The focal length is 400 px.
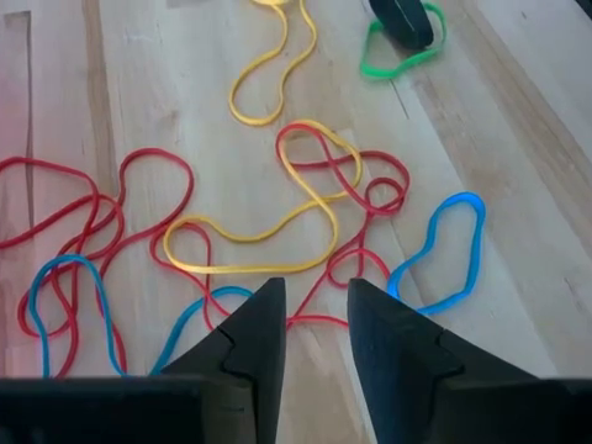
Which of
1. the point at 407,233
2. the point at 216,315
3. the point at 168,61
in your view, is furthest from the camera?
the point at 168,61

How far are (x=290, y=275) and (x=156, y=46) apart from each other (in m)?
0.171

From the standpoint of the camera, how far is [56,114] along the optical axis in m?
0.222

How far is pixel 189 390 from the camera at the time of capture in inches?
1.35

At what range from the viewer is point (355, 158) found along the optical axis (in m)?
0.213

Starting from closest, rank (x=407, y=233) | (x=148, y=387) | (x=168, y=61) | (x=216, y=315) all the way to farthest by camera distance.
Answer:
(x=148, y=387)
(x=216, y=315)
(x=407, y=233)
(x=168, y=61)

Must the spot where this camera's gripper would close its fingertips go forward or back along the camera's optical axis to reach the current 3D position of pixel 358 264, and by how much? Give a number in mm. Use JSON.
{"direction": "forward", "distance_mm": 84}

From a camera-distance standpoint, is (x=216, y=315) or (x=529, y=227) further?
(x=529, y=227)

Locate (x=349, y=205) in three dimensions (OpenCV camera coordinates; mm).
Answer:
(27, -9, 207)

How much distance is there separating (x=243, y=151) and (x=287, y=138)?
0.026 metres

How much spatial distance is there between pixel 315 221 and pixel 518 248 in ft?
0.336

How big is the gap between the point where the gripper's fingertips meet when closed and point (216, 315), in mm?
86

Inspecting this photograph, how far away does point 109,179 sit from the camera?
0.207 m

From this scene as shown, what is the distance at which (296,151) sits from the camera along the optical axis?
8.66 inches

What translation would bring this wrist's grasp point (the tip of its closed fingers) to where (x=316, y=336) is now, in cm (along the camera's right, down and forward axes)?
(0.3, 3.1, 6.9)

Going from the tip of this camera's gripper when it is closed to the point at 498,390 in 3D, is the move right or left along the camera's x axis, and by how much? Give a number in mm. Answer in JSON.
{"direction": "right", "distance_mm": 17}

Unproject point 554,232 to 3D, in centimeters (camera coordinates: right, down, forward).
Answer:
(13.2, 0.5, 20.7)

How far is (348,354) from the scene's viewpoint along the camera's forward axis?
0.579ft

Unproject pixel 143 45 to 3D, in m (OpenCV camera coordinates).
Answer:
(-0.096, -0.111, 0.248)

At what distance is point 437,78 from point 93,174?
207 mm

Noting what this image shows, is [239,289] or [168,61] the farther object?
[168,61]

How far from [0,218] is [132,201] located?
6.6cm

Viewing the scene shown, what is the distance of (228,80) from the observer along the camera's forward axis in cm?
23.8

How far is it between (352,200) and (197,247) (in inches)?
3.22

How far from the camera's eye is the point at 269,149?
219mm

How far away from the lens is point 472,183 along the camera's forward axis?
21.7 centimetres

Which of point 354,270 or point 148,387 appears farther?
point 354,270
